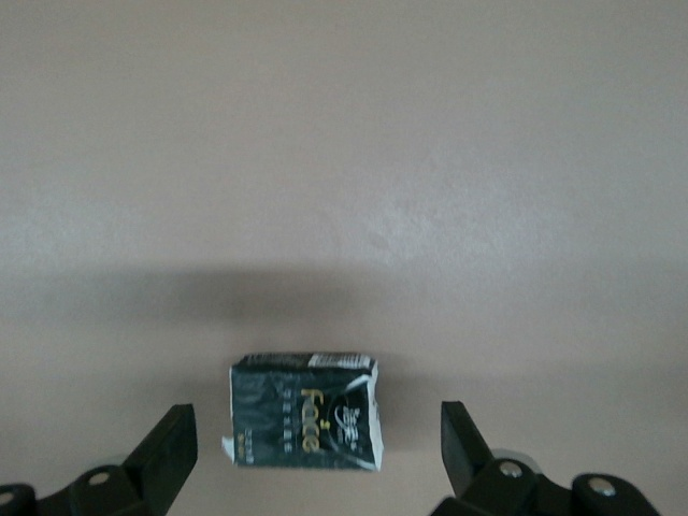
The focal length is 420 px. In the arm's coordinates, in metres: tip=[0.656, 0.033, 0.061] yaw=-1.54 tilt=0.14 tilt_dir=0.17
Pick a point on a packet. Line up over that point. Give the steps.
Packet: at (303, 425)
Spot straight below the gripper: (324, 387)
Gap right in the image ≈ -0.011 m
Gap up in the image ≈ -0.019 m
Image right, in the arm's axes = (cos(yaw), sin(yaw)) = (cos(-1.54), sin(-1.54)) = (0.031, -1.000)
Image up, in the arm's axes = (-sin(yaw), cos(yaw)) = (1.000, 0.031)
Move = gap right × image right + gap up × image up = -0.011 × (0.031, -1.000) + (-0.019) × (1.000, 0.031) = (-0.019, 0.010) m
Goal = tip + move = (0.656, 0.033) + (-0.019, 0.010) = (0.637, 0.043) m
Length of the move = √((-0.019)² + 0.010²) = 0.021 m
Lined up already (within 0.02 m)? 0.021 ≥ 0.02, so no
